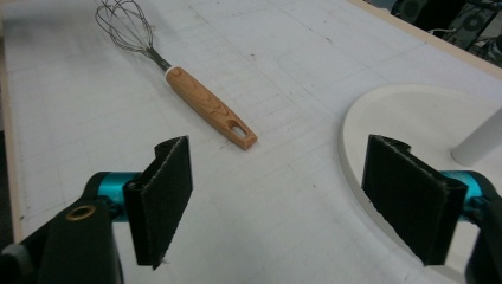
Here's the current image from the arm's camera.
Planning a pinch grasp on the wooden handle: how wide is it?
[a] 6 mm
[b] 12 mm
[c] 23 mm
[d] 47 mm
c
